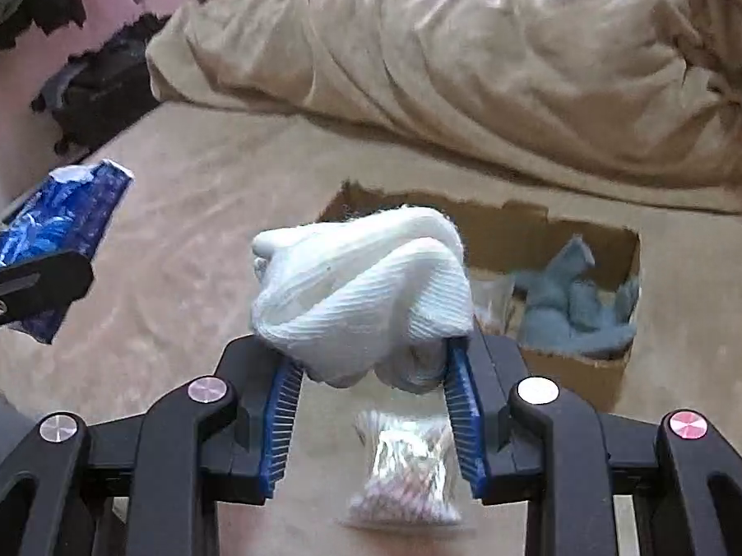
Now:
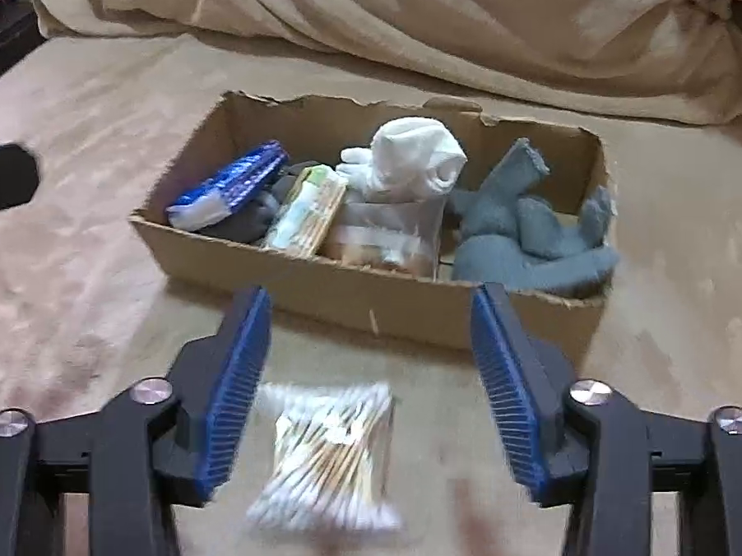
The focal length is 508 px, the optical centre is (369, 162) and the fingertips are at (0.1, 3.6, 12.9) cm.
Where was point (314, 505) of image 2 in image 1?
[399, 502]
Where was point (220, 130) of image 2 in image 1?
[341, 213]
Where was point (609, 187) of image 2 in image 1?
[639, 276]
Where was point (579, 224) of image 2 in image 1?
[614, 304]
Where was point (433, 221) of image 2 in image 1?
[503, 298]
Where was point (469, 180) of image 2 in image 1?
[536, 264]
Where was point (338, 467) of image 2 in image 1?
[419, 474]
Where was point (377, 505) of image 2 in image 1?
[445, 504]
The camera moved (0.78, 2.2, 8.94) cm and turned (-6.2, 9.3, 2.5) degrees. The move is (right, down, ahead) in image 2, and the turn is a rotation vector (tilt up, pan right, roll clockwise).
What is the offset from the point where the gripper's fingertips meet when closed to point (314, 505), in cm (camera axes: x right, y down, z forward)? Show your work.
In image 1: (399, 502)
Lens distortion: too large to triangulate
Estimated depth: about 18.3 cm
Right of the camera: about -2.4 cm
Down from the camera: about 14.9 cm
From the fingertips = (right, down, depth) - fingertips = (-2.4, 14.9, 18.3) - (0.1, 3.6, 12.9) = (-2.5, 11.3, 5.4) cm
Between the fingers? no
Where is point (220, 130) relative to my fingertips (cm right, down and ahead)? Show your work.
In image 1: (341, 213)
Lens distortion: too large to triangulate
Estimated depth: about 34.2 cm
Right of the camera: about -10.3 cm
Down from the camera: about -2.2 cm
From the fingertips = (right, down, depth) - fingertips = (-10.3, -2.2, 34.2) - (0.1, 3.6, 12.9) = (-10.4, -5.8, 21.3) cm
Between the fingers? no
